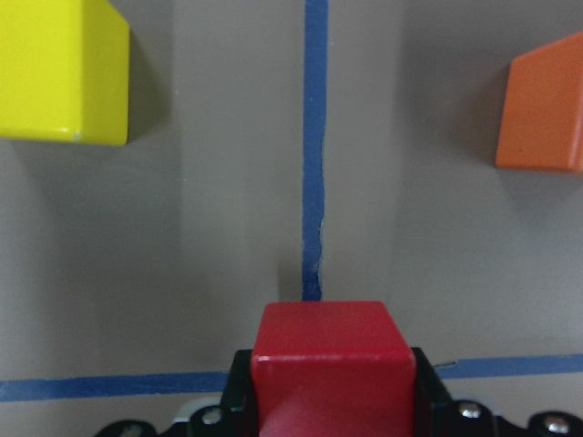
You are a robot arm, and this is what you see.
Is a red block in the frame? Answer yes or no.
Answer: Yes.
